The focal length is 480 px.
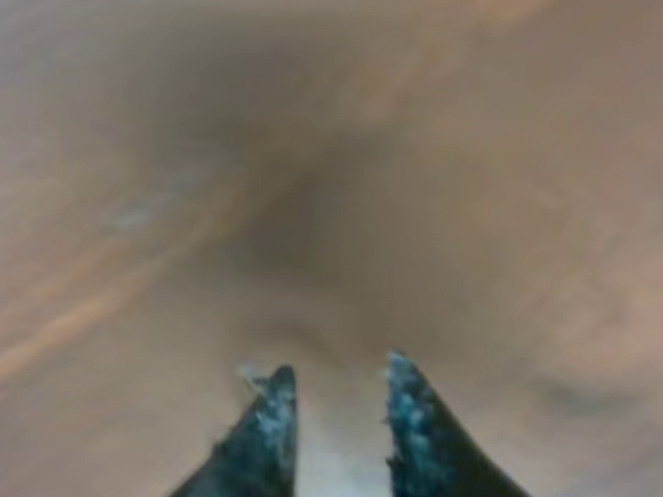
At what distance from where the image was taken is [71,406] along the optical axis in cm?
26.5

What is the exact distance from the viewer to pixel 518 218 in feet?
0.914

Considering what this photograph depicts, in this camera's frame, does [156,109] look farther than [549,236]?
Yes

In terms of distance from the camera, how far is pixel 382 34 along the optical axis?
0.320m

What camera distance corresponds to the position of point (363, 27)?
322 mm

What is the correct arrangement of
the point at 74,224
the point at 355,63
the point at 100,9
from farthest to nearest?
the point at 100,9, the point at 355,63, the point at 74,224

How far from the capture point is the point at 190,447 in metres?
0.255

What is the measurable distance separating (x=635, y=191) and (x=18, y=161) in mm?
385

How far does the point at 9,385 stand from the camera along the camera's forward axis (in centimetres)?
27.0

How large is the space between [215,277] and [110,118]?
0.133 metres

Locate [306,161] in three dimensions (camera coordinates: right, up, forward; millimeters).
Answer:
(-15, 55, 297)

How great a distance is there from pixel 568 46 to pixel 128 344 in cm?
33.1

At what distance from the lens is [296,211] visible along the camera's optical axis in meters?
0.289

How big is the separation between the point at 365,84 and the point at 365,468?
230 mm

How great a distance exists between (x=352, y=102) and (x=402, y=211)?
0.081 metres

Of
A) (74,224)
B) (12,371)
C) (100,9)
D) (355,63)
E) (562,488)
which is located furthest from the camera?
(100,9)

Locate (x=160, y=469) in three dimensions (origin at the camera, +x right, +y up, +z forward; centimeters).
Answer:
(-9.0, -11.8, 25.3)

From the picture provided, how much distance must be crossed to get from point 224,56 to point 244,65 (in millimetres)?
16

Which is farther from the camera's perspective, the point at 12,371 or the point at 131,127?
the point at 131,127

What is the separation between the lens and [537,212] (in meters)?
0.279

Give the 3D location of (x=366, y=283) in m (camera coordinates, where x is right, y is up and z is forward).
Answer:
(0.020, -0.020, 0.274)

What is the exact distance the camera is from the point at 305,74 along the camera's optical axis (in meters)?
0.315

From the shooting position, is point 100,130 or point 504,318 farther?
point 100,130
